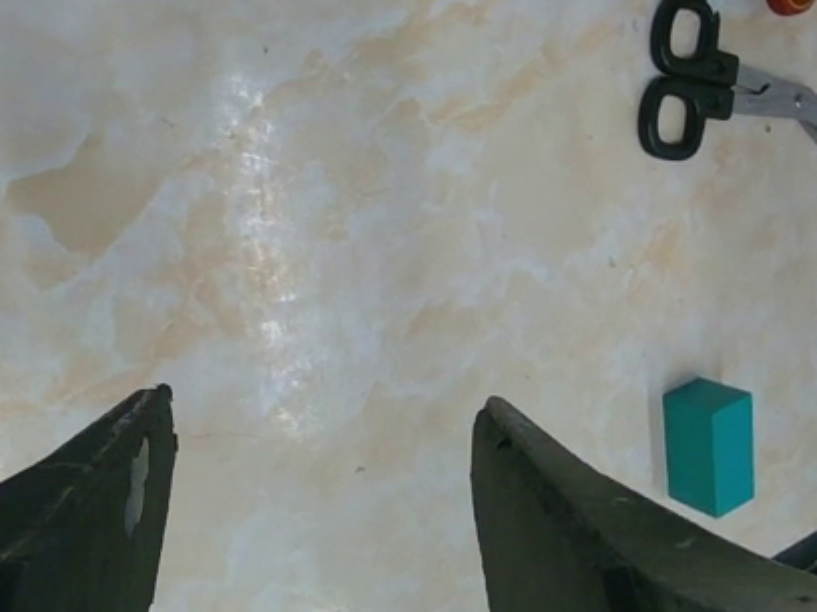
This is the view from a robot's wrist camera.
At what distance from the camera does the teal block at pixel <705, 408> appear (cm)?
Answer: 35.2 centimetres.
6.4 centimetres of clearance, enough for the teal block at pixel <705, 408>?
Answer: Yes.
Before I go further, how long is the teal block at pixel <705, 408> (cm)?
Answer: 5.5 centimetres.
